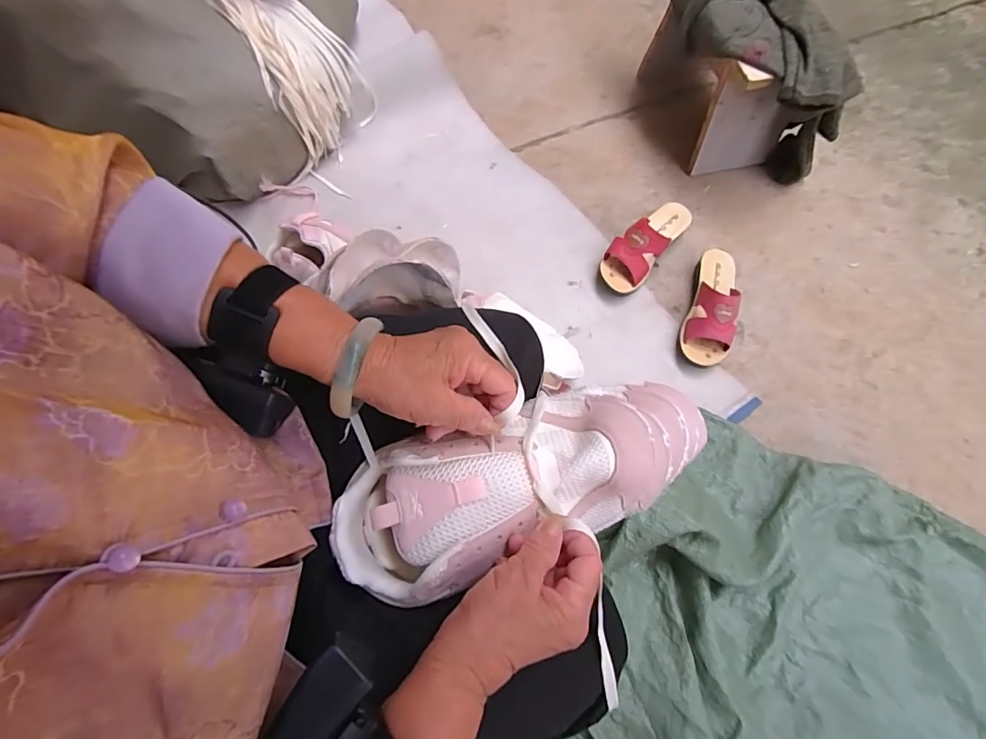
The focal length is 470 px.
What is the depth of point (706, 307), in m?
0.796
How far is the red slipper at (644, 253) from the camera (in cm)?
87.4
